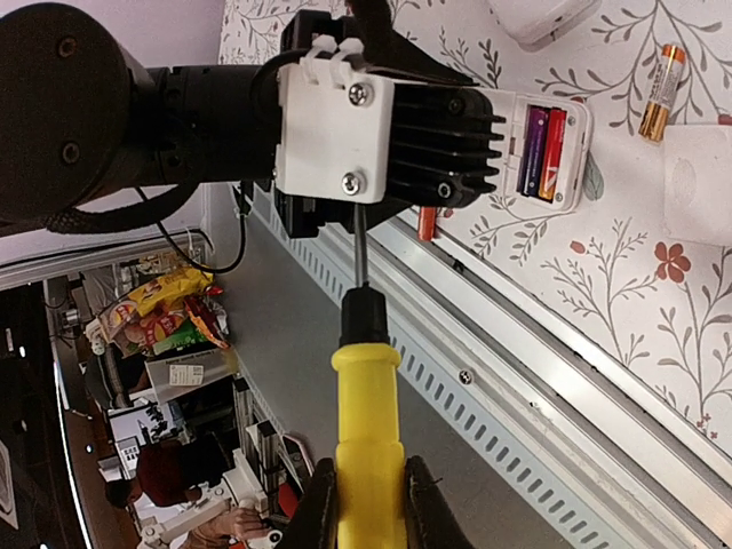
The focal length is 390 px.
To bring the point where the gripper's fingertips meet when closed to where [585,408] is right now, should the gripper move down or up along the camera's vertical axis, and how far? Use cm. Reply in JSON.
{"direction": "down", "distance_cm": 2.3}

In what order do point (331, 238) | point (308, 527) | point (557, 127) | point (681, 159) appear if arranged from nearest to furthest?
point (308, 527), point (681, 159), point (557, 127), point (331, 238)

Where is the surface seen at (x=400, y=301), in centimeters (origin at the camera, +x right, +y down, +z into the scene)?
(2.4, 2.1, 28.9)

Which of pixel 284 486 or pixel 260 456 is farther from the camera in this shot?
pixel 284 486

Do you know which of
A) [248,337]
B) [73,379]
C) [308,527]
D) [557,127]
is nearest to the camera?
[308,527]

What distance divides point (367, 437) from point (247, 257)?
492mm

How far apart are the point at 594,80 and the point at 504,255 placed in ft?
0.353

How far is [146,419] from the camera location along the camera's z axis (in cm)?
290.4

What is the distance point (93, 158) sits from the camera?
77mm

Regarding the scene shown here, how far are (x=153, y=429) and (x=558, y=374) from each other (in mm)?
3528

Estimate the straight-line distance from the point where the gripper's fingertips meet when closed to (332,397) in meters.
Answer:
0.344

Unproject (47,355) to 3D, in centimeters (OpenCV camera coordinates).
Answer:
(-348.9, 89.9, 319.6)

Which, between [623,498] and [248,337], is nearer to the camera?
[623,498]

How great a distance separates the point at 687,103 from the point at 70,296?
1.021m

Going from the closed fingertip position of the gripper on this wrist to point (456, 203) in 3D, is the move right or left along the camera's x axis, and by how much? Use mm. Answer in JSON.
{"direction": "right", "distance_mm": 23}

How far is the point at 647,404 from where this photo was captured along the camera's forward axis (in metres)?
0.154

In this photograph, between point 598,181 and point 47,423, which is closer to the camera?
point 598,181

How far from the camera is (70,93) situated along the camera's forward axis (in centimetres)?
6.9

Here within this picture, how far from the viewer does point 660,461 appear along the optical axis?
148 millimetres

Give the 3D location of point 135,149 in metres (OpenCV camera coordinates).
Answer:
(-0.072, -0.038, 0.102)

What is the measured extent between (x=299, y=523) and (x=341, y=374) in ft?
0.143

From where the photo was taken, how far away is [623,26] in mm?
125

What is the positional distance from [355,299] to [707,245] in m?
0.149

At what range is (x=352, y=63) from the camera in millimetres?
99

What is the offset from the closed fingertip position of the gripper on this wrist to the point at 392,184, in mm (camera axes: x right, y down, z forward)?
(6, -77, 15)

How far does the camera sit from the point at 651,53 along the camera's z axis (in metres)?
0.120

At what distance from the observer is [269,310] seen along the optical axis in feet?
1.700
